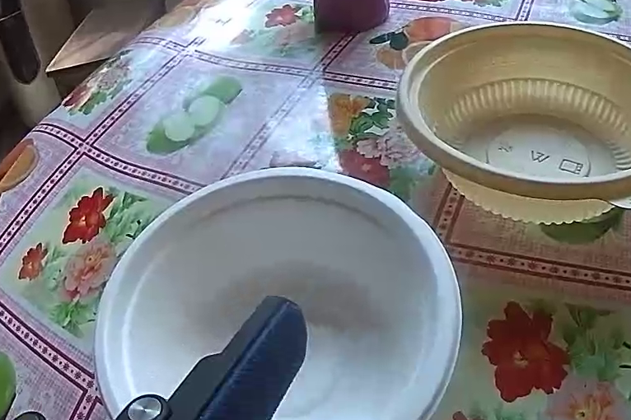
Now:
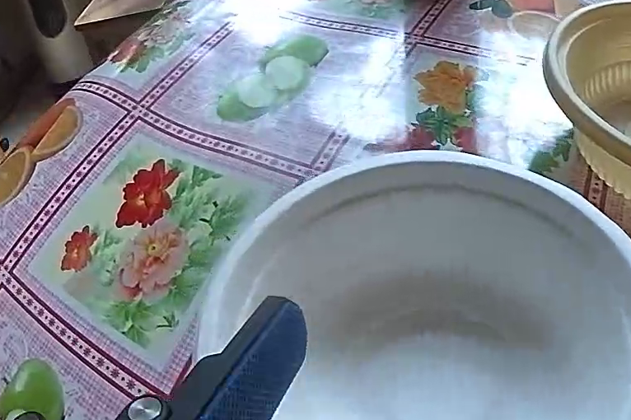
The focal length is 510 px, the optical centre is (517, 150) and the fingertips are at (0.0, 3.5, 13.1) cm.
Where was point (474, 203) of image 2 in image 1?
[320, 210]
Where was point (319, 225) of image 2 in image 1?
[193, 233]
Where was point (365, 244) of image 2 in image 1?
[233, 247]
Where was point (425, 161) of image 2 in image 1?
[279, 176]
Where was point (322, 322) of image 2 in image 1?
[201, 315]
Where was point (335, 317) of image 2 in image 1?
[210, 310]
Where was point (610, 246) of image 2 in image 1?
[416, 242]
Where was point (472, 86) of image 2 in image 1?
[359, 113]
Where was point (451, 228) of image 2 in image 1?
[302, 232]
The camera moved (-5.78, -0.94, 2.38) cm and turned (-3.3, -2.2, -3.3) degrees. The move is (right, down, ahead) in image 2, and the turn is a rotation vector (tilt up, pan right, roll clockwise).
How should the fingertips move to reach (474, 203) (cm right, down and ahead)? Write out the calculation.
In image 1: (320, 210)
Lens distortion: too large to triangulate
Depth ≈ 16.8 cm
Right of the camera = (x - centre x) * depth / focal length = (474 - 517) * 16.8 / 510 = -1.4 cm
Down from the camera = (y - centre y) * depth / focal length = (203 - 150) * 16.8 / 510 = 1.7 cm
Offset = (right, down, depth) - fingertips = (-1.4, 1.7, 16.8) - (0.0, 3.5, 13.1) = (-1.4, -1.8, 3.7) cm
Between the fingers? no
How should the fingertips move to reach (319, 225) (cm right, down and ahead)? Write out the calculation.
In image 1: (193, 233)
Lens distortion: too large to triangulate
Depth ≈ 15.3 cm
Right of the camera ≈ -6.3 cm
Down from the camera ≈ 2.4 cm
Offset = (right, down, depth) - fingertips = (-6.3, 2.4, 15.3) - (0.0, 3.5, 13.1) = (-6.3, -1.1, 2.2) cm
Between the fingers? no
